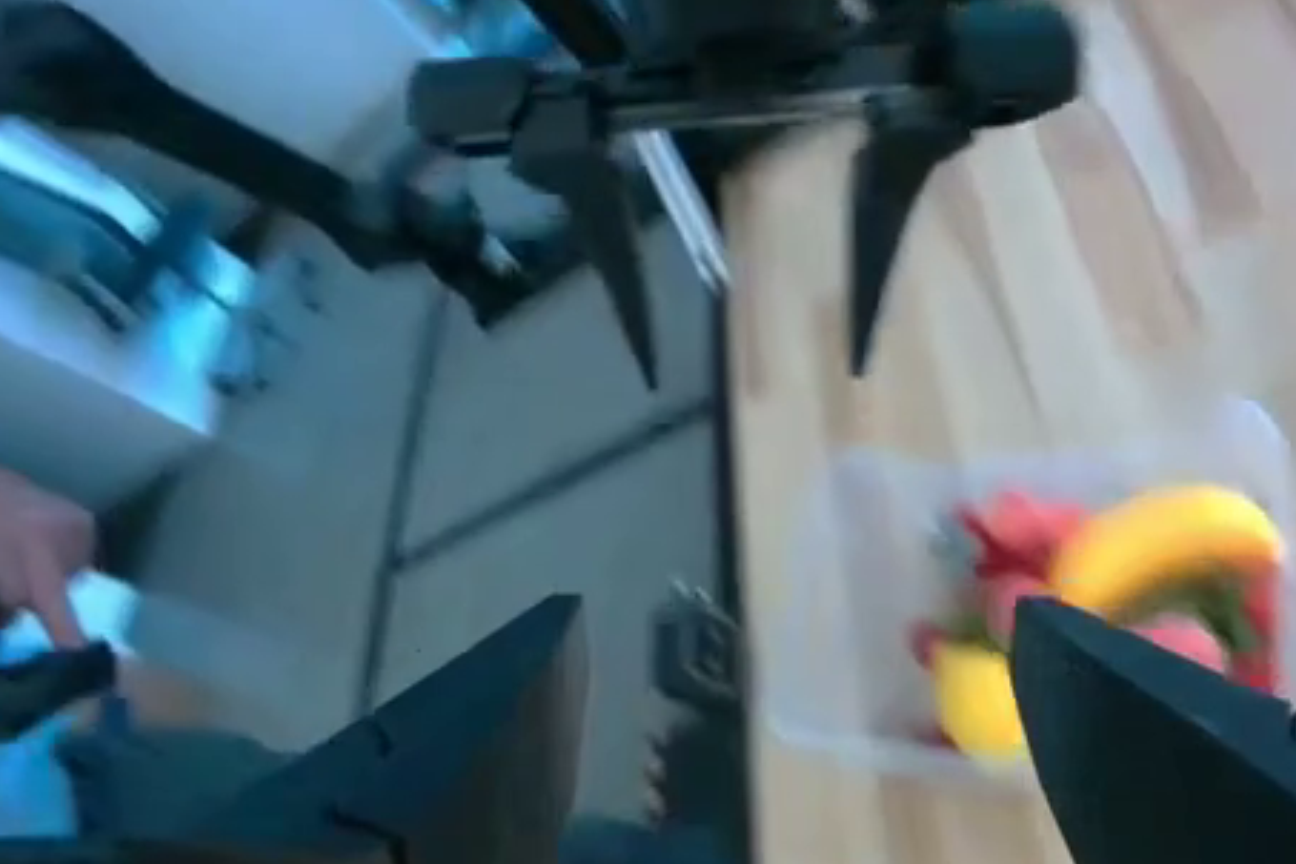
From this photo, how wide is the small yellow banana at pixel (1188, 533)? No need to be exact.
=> 4 centimetres
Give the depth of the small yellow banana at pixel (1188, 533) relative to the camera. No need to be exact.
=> 37 centimetres
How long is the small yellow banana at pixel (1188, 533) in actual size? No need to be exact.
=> 9 centimetres
